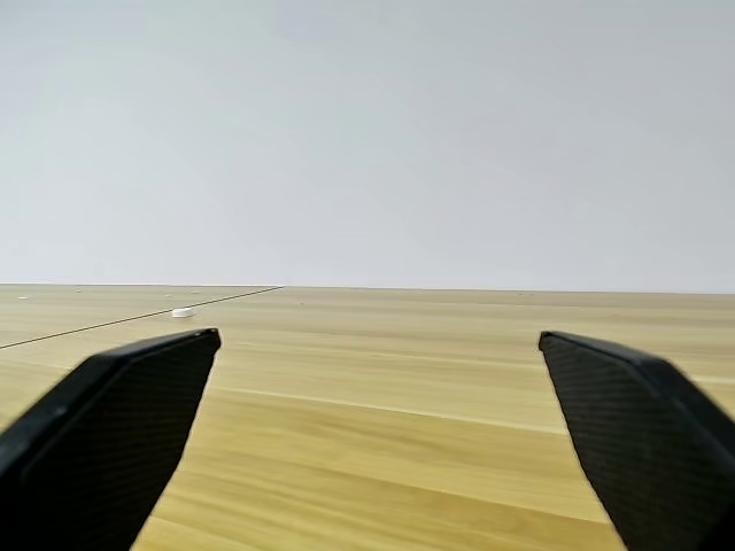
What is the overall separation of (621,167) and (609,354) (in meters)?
0.616

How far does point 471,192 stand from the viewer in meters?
0.601

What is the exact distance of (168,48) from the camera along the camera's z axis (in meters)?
0.645

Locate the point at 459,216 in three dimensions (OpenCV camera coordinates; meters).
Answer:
(0.154, -0.146, 0.615)

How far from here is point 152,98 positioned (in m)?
0.677

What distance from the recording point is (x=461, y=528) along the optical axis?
0.508 feet

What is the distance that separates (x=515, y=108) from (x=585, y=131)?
0.113 m

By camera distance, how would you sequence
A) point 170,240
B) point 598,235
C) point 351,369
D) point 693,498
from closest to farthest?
point 693,498 < point 351,369 < point 598,235 < point 170,240

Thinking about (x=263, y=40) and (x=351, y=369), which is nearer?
(x=351, y=369)

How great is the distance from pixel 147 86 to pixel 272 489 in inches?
31.73

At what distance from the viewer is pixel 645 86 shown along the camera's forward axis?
20.00 inches

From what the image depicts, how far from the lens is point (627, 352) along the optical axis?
68 millimetres

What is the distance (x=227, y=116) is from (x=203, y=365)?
0.707 meters

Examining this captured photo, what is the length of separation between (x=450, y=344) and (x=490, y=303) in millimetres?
196

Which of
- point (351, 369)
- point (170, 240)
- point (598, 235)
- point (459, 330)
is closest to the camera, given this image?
point (351, 369)

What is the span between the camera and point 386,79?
589 millimetres

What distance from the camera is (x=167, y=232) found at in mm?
743

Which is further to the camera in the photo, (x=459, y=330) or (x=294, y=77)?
(x=294, y=77)

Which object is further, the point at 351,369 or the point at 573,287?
the point at 573,287

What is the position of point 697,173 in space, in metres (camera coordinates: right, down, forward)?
(0.483, -0.186, 0.512)

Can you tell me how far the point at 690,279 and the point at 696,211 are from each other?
104 millimetres

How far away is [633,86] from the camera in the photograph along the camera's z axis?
1.681 ft

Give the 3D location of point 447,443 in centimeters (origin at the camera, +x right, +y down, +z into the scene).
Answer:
(4.6, 9.0, 21.5)
